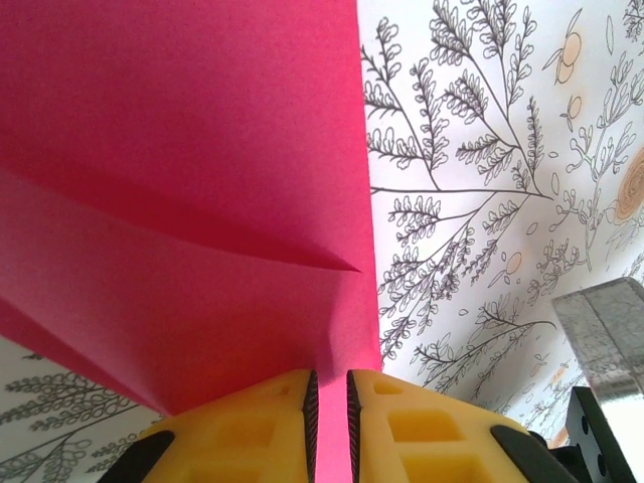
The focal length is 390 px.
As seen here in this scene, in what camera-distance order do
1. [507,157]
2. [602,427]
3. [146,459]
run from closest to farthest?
[146,459]
[507,157]
[602,427]

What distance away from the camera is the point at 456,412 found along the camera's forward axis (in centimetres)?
6.9

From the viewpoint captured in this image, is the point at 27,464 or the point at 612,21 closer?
the point at 27,464

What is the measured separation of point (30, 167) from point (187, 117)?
22 millimetres

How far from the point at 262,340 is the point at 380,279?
35 millimetres

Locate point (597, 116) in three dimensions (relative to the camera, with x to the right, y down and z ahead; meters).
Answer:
(0.096, -0.044, 0.137)

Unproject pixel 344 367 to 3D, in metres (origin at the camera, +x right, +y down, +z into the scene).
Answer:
(0.005, 0.033, 0.102)

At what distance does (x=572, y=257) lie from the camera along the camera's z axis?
0.171m

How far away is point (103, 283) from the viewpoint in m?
0.062

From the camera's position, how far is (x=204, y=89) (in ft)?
0.199

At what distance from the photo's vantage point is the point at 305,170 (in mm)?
76

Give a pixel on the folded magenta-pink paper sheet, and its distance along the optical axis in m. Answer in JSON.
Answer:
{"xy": [181, 151], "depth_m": 0.062}

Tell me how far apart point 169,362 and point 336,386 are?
4.6 centimetres

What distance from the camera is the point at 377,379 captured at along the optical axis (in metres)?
0.082

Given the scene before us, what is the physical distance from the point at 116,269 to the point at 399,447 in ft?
0.171

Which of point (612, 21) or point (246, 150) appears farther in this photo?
point (612, 21)

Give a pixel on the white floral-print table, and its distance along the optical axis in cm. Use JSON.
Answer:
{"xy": [483, 151], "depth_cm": 10.7}

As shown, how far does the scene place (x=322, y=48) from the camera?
0.069 m

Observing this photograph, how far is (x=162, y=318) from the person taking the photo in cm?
6.9
